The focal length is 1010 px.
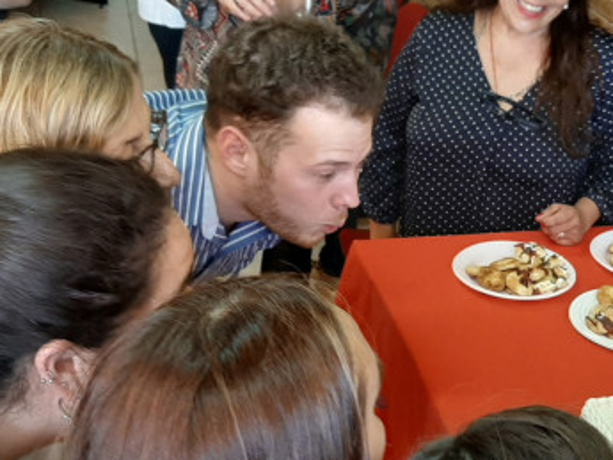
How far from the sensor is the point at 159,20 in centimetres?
352

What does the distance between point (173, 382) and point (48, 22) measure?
103cm

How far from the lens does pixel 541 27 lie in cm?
221

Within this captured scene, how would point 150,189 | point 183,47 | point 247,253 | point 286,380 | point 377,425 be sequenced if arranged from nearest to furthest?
point 286,380 → point 377,425 → point 150,189 → point 247,253 → point 183,47

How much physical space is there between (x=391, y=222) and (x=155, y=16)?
1352 millimetres

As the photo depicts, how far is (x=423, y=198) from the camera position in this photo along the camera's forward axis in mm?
2405

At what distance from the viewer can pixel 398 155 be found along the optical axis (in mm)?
2497

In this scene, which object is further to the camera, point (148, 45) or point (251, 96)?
point (148, 45)

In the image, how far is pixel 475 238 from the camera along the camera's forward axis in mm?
2127

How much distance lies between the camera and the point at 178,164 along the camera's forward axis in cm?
194

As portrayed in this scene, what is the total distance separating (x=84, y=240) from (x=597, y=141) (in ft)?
4.67

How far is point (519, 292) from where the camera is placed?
6.22 ft

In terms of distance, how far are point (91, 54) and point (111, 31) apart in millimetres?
4690

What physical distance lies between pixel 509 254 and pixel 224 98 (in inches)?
25.5

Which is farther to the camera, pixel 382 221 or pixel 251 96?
pixel 382 221

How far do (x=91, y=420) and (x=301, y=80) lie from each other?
0.99 m

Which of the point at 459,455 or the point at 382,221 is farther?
the point at 382,221

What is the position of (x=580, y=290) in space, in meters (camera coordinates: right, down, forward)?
(0.54, 0.12, 1.96)

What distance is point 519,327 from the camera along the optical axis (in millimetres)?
1813

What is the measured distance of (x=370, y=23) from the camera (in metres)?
3.29

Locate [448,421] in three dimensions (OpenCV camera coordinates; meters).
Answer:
(0.22, 0.30, 1.57)

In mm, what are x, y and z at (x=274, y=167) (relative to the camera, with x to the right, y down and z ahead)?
(-53, -108, 1842)

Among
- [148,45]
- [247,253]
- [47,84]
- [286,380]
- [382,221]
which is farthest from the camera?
[148,45]
